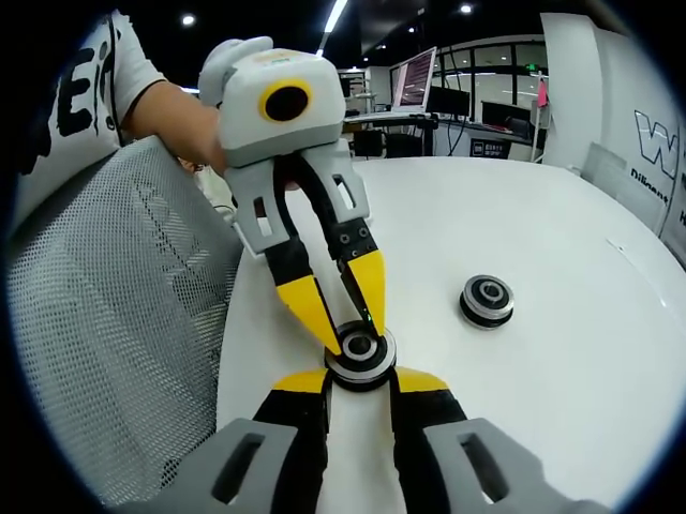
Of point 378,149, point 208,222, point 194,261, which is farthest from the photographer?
point 378,149

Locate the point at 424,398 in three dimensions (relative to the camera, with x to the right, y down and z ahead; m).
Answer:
(0.028, 0.054, 0.076)

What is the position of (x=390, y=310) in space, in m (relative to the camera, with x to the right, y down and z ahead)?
(0.028, 0.035, 0.166)

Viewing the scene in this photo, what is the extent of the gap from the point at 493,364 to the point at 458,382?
30 millimetres

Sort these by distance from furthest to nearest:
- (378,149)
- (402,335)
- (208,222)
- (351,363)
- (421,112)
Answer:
(378,149) → (421,112) → (208,222) → (402,335) → (351,363)

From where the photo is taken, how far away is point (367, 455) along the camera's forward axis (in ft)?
0.286

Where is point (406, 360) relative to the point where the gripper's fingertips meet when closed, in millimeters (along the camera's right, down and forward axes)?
(30, 0, 7)

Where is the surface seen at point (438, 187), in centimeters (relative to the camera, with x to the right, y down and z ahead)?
(14.5, -12.8, 35.2)

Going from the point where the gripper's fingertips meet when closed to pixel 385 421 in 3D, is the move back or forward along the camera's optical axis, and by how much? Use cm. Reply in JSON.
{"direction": "back", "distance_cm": 2.3}

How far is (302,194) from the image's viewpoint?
368 millimetres

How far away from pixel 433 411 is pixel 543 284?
187 millimetres

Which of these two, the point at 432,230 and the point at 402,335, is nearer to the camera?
the point at 402,335

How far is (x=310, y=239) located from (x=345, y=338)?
152 mm

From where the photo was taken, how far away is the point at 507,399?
3.81 inches

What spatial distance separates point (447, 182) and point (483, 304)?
30.7cm

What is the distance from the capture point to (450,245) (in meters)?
0.223

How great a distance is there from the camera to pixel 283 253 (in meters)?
0.117

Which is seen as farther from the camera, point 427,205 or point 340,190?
point 427,205

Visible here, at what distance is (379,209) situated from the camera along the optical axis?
0.971 ft

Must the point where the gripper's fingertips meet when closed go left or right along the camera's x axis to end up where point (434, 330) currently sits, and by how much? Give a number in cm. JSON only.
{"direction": "right", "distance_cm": 5.3}

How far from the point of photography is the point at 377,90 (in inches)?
160.79

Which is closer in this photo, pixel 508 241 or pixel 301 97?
pixel 301 97

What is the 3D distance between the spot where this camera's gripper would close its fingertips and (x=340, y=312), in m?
0.052

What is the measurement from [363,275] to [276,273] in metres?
0.047

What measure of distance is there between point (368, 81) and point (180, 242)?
5.485 meters

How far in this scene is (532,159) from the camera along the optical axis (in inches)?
66.36

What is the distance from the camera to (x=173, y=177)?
166mm
